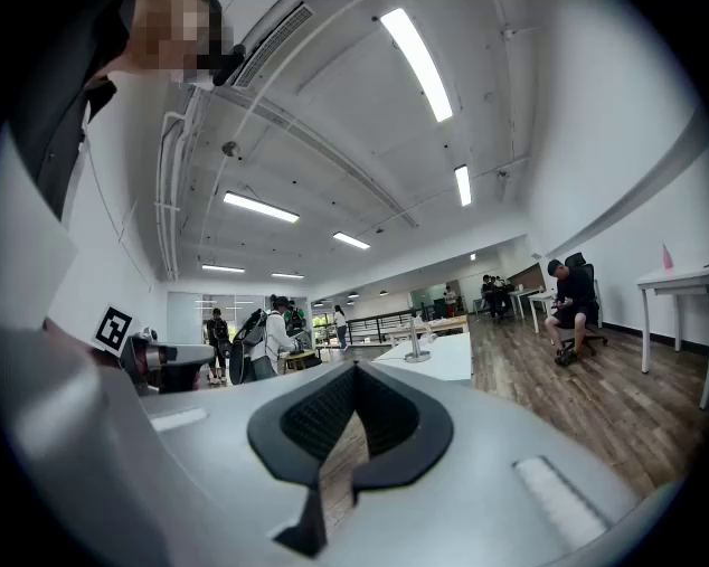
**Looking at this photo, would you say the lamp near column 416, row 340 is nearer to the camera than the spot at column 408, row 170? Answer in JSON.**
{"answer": true}

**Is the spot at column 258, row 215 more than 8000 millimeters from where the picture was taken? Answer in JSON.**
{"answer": false}

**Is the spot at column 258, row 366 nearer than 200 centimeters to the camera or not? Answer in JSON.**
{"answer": true}

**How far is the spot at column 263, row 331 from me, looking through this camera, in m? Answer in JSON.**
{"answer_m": 1.601}

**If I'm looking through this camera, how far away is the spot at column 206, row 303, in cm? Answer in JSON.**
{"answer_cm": 441.4}

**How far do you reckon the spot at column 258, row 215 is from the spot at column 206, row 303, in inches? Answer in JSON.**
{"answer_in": 139.2}

